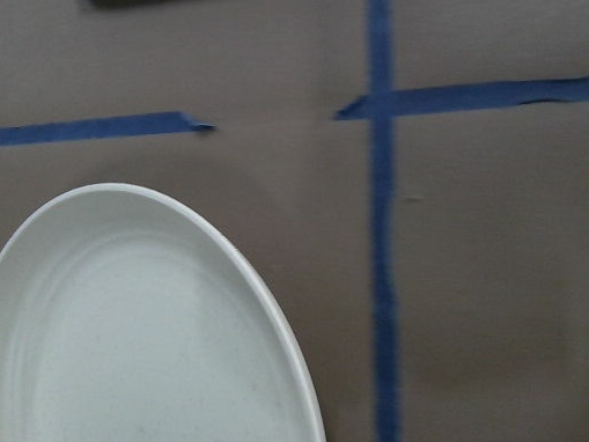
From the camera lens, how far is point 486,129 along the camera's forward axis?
0.20 m

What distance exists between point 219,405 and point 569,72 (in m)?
0.18

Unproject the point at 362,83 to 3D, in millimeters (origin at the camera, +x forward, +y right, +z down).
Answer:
(217, 27, -55)

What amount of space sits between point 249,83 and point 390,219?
85 millimetres

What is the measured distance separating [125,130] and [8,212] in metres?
0.08

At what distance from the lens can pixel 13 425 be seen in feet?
0.84

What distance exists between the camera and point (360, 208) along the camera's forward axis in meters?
0.21

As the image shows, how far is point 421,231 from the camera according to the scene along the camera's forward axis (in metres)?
0.21

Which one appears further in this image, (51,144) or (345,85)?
(51,144)

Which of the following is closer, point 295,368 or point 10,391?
point 295,368

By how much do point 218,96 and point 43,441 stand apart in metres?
0.19

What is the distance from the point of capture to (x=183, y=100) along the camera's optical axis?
24.4cm

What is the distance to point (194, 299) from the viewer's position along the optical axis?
0.22 m

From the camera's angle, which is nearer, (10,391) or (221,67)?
(221,67)

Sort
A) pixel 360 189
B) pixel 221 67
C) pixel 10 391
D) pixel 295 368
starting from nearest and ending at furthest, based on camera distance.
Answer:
pixel 295 368 < pixel 360 189 < pixel 221 67 < pixel 10 391

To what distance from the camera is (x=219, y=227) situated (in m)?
0.24

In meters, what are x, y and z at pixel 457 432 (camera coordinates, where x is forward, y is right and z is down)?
(0.201, 0.061, 0.079)

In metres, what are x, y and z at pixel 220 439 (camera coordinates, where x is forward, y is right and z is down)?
(0.215, -0.030, 0.088)

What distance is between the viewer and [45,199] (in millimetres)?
269

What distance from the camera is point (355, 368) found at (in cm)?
21.3

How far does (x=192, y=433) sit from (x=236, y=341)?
0.153ft

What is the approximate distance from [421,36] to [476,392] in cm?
13.7

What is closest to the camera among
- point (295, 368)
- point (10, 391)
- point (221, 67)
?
point (295, 368)
